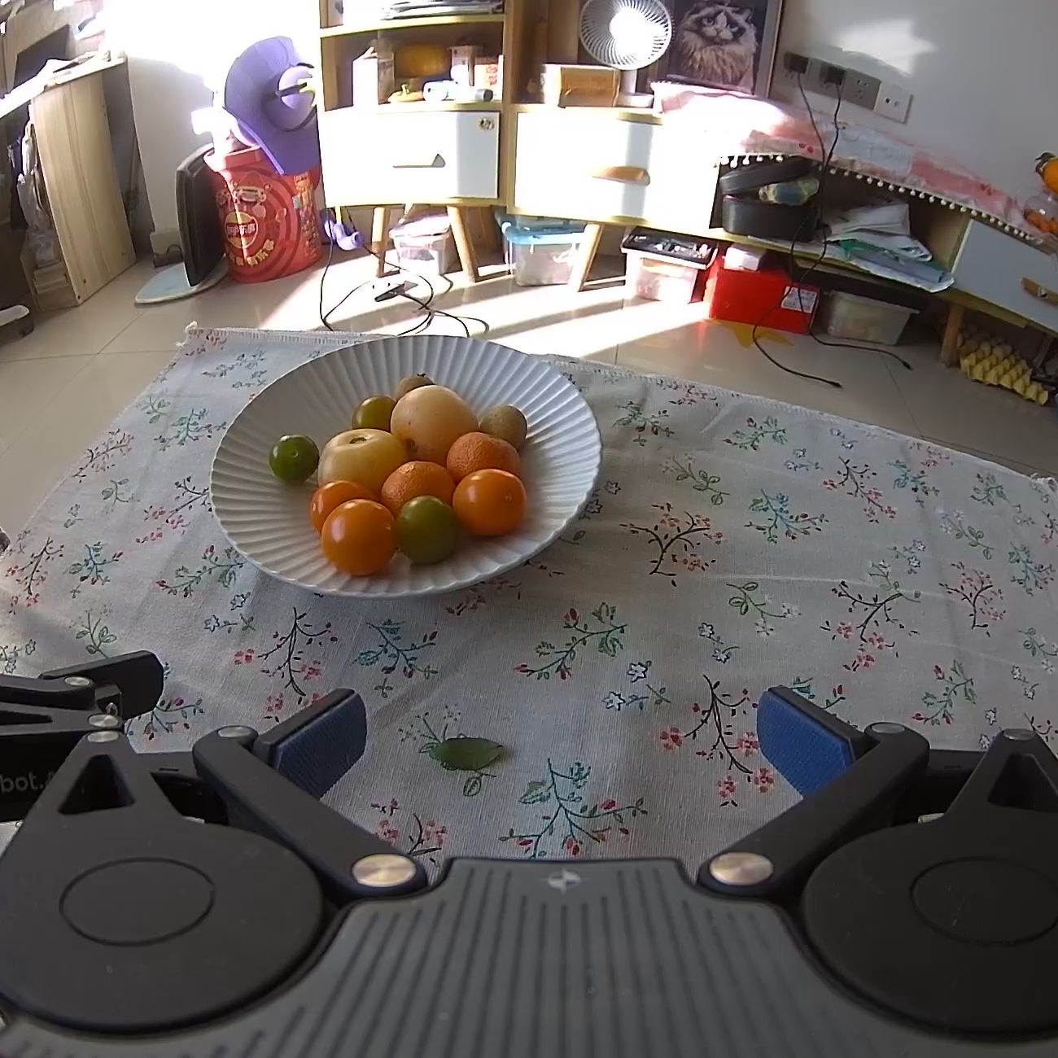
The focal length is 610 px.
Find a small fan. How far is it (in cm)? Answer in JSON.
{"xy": [627, 34], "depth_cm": 82.4}
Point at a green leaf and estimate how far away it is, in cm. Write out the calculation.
Location: (460, 754)
Edge pixels: (432, 751), (499, 756)
Size in the image = sqrt((499 - 432)^2 + (756 - 751)^2) = 67 px
Real size ≈ 2.8 cm
Depth = focal length * real size / size in the image = 610 * 2.8 / 67 = 25.5 cm
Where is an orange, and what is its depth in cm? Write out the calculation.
Location: (487, 497)
Edge pixels: (452, 502), (526, 502)
Size in the image = 526 - 452 = 74 px
Real size ≈ 3.3 cm
Depth = focal length * real size / size in the image = 610 * 3.3 / 74 = 27.2 cm
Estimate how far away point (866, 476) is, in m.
0.374
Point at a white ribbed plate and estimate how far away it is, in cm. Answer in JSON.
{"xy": [261, 512], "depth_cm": 27.9}
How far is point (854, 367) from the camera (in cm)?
108.9
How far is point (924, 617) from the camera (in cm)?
29.7
